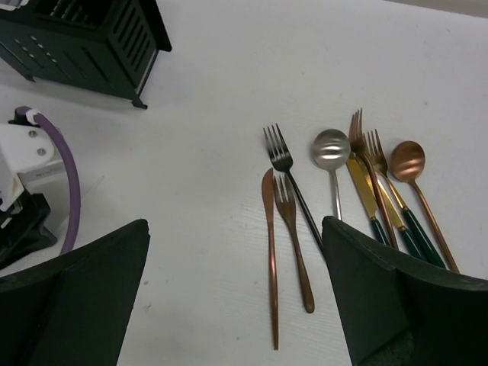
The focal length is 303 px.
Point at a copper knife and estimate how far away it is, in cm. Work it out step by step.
Position in the image: (269, 251)
Endpoints: (267, 171), (276, 349)
Span in pixels = √((276 − 267)² + (349 − 171)²) = 178 px
True span ≈ 20.8 cm
Distance = focal length × true span / span in pixels = 303 × 20.8 / 178 = 35.4 cm
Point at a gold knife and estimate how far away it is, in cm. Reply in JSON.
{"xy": [365, 191], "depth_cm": 37.8}
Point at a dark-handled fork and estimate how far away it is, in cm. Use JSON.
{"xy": [286, 164], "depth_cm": 38.8}
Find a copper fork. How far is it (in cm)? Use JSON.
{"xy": [294, 236], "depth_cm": 36.2}
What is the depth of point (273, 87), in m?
0.425
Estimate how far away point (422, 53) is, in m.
0.439
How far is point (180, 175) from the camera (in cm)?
39.1
